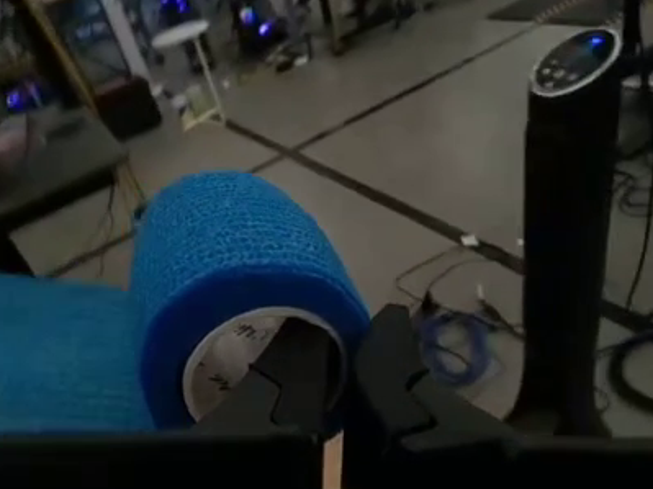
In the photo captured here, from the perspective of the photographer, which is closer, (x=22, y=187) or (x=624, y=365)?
(x=22, y=187)

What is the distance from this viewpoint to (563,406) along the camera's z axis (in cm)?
122.2

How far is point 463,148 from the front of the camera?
2736 millimetres

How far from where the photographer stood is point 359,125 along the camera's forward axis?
3225 mm

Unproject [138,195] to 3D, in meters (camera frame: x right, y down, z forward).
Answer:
(-0.479, -0.124, 1.300)

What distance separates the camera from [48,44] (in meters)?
1.187

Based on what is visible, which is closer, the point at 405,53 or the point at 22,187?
the point at 22,187

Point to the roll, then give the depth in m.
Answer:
(241, 306), 0.091 m

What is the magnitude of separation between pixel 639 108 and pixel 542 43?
3.897ft

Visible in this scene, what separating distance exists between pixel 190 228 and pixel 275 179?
2851 millimetres

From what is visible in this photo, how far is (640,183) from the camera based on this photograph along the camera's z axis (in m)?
2.164

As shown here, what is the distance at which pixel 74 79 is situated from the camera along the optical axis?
125.9 cm

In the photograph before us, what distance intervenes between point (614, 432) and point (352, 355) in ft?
5.131

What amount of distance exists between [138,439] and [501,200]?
7.908 feet

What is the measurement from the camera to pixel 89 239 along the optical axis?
2.760 metres

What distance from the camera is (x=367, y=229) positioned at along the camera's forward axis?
2.355m

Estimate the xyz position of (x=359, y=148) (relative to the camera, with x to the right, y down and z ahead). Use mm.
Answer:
(174, -540, 2995)

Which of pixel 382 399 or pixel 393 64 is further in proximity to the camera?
pixel 393 64
